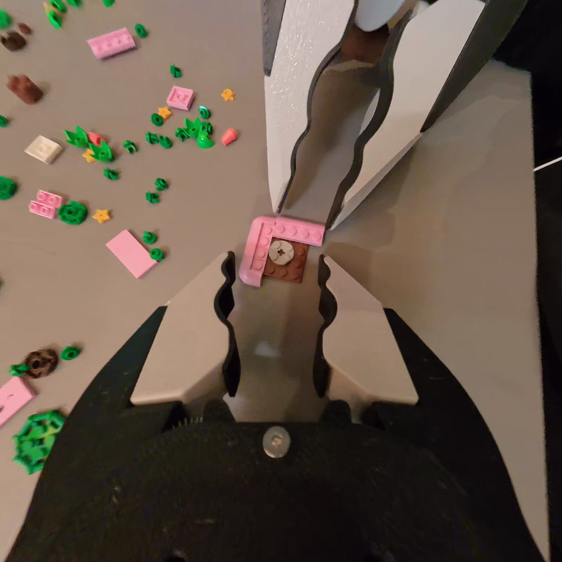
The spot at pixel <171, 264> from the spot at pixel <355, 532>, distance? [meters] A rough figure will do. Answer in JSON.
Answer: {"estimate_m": 0.15}
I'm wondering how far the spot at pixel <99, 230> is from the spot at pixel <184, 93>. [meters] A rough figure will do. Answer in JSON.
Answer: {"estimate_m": 0.12}
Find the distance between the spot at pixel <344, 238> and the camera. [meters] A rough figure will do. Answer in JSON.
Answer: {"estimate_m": 0.16}
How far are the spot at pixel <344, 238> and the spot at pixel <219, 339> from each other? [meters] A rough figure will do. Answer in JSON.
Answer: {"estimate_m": 0.11}
